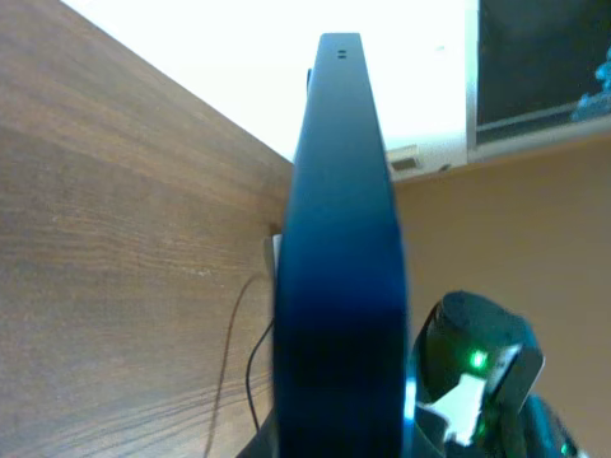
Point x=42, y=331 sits 33.0cm from the camera.
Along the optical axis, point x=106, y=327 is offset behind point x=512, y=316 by 11.9cm.
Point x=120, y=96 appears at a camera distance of 45.4cm.
